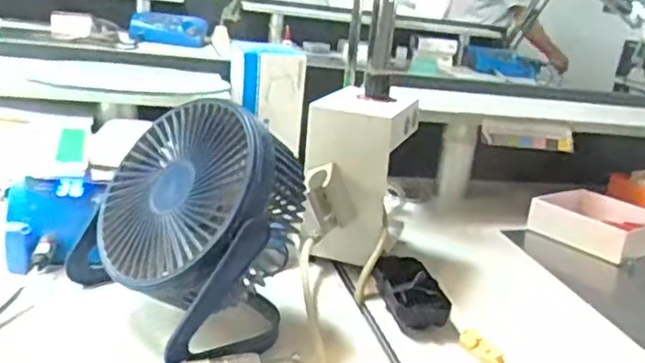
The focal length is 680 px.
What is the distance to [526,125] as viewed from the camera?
859 mm

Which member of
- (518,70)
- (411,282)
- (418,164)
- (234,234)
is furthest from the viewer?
(518,70)

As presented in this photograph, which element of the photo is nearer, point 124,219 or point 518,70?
point 124,219

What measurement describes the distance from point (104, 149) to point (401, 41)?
1739 millimetres

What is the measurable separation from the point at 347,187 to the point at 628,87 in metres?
2.257

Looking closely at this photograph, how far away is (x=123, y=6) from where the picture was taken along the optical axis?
2.195 m

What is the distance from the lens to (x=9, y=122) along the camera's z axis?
2.477ft

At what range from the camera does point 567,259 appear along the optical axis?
834 millimetres

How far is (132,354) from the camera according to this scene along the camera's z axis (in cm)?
50.7

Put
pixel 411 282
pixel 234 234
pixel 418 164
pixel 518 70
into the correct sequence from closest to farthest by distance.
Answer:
pixel 234 234
pixel 411 282
pixel 418 164
pixel 518 70

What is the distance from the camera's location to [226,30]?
219.3 cm

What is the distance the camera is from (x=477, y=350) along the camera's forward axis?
1.844 feet

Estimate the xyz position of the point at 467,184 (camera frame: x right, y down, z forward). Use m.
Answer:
(0.214, 0.004, 0.997)

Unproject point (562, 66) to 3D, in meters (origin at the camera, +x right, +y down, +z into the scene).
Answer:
(0.985, -0.471, 2.744)

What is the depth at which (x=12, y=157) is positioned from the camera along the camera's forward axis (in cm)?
75.6

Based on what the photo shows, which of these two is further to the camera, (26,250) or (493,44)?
(493,44)

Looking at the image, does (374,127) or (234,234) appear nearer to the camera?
(234,234)

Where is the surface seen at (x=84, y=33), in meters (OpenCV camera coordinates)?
(-0.689, -0.429, 1.997)

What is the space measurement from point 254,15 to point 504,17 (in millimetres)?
1115

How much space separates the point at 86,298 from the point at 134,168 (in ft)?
0.378

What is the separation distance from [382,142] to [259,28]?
5.470ft

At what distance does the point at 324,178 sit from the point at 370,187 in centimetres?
4.7

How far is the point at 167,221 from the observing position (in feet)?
1.734
